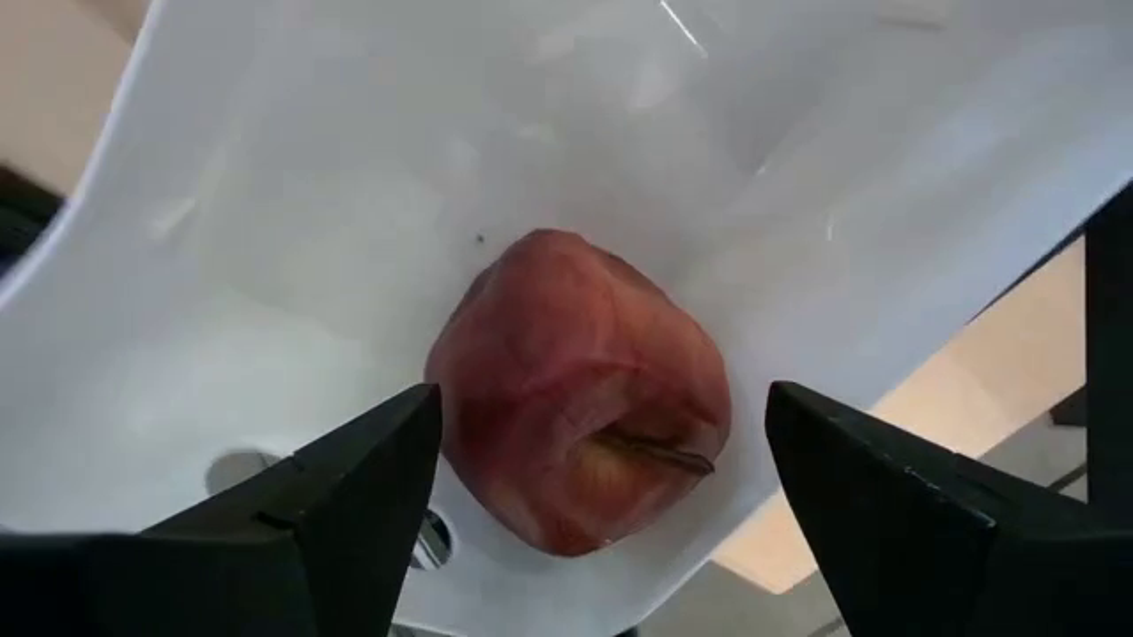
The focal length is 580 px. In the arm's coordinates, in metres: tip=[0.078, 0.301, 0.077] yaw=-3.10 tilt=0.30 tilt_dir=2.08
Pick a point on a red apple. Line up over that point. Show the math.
Red apple: pixel (576, 365)
Where the gripper would land: (616, 399)
Error right in the image ≈ -0.008 m
Error up in the image ≈ 0.007 m
Image right, in the arm's axes = (cos(yaw), sin(yaw)) = (cos(-3.10), sin(-3.10)) = (-0.999, -0.042)
Image up, in the arm's axes = (-sin(yaw), cos(yaw)) = (0.042, -0.999)
Move = error right * image right + error up * image up = -0.008 * (-0.999, -0.042) + 0.007 * (0.042, -0.999) = (0.008, -0.007) m
Target = tip + move = (0.078, 0.301) + (0.008, -0.007) = (0.086, 0.294) m
Distance to move = sqrt(0.008^2 + (-0.007)^2) = 0.011 m
Lined up before moving (within 0.02 m)? 0.011 < 0.02, so yes
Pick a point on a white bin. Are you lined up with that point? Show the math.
White bin: pixel (832, 156)
Where the gripper would land: (616, 399)
Error right in the image ≈ 0.072 m
Error up in the image ≈ 0.023 m
Image right, in the arm's axes = (cos(yaw), sin(yaw)) = (cos(-3.10), sin(-3.10)) = (-0.999, -0.042)
Image up, in the arm's axes = (-sin(yaw), cos(yaw)) = (0.042, -0.999)
Move = error right * image right + error up * image up = 0.072 * (-0.999, -0.042) + 0.023 * (0.042, -0.999) = (-0.071, -0.026) m
Target = tip + move = (0.078, 0.301) + (-0.071, -0.026) = (0.007, 0.275) m
Distance to move = sqrt((-0.071)^2 + (-0.026)^2) = 0.076 m
Lined up (within 0.02 m)? 0.076 >= 0.02, so no
